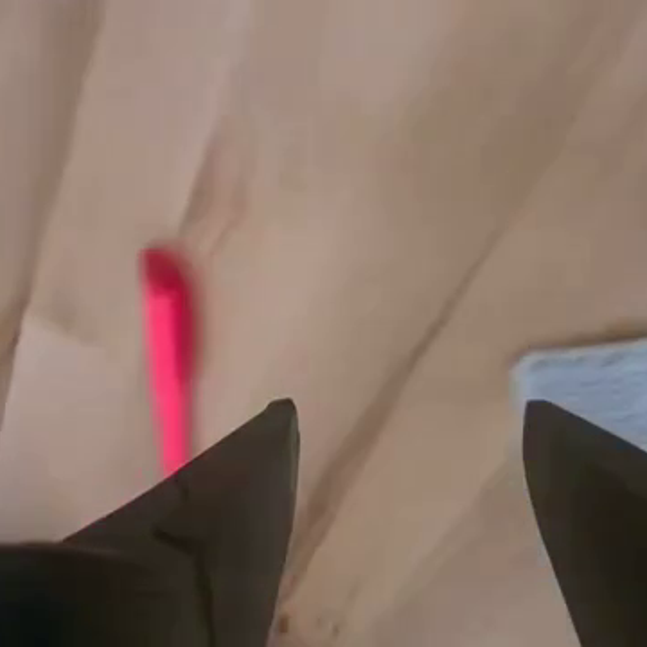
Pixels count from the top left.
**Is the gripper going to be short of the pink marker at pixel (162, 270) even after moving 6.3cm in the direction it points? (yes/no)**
yes

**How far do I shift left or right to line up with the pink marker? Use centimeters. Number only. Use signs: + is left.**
7.8

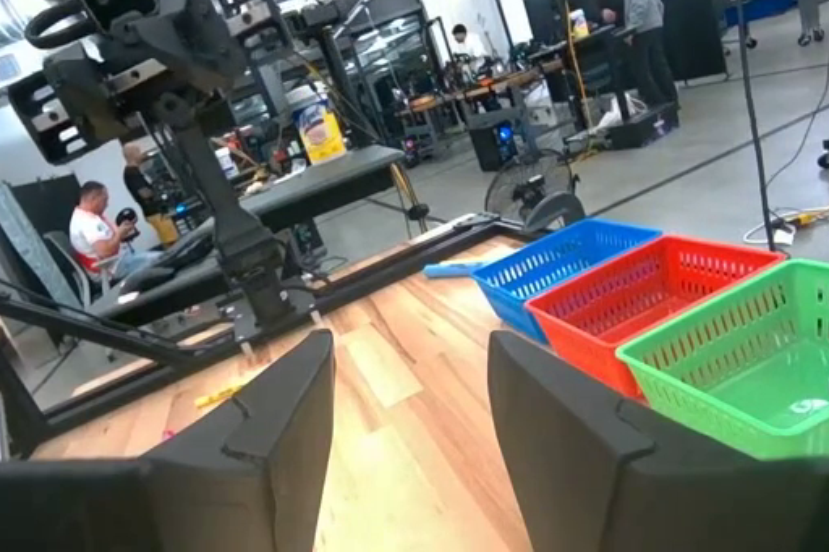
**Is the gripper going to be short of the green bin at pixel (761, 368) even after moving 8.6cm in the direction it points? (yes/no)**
yes

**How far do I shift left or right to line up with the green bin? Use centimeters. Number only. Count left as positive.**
-25.8

